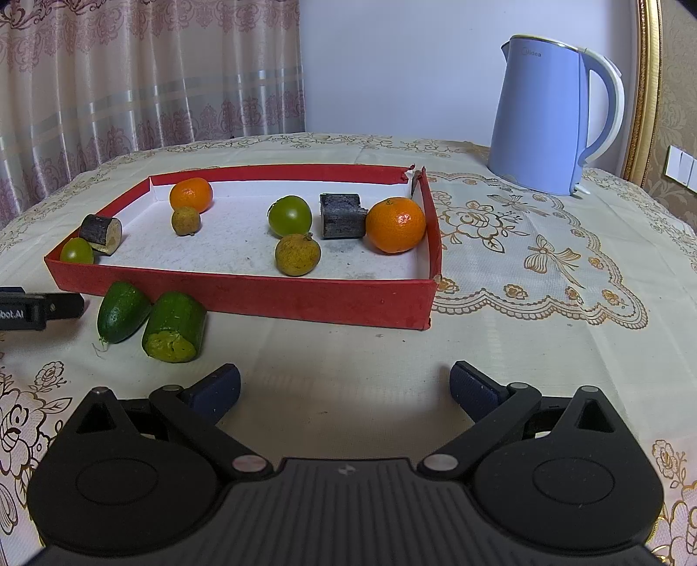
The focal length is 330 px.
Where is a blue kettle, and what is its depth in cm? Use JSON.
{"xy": [540, 150], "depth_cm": 36.7}
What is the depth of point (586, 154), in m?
0.340
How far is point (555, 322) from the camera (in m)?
0.185
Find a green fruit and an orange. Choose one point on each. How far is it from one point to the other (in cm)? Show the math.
Green fruit: pixel (289, 215), depth ≈ 24.8 cm
Orange: pixel (395, 224), depth ≈ 22.3 cm
Gap across the image ≈ 8.0 cm
Depth gap = 24.8 - 22.3 = 2.5 cm
Distance = √(gap across the image² + depth gap²) = √(8.0² + 2.5²) = 8.4 cm
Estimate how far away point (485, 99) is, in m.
0.868
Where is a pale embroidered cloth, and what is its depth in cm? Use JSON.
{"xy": [557, 295], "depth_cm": 20.6}
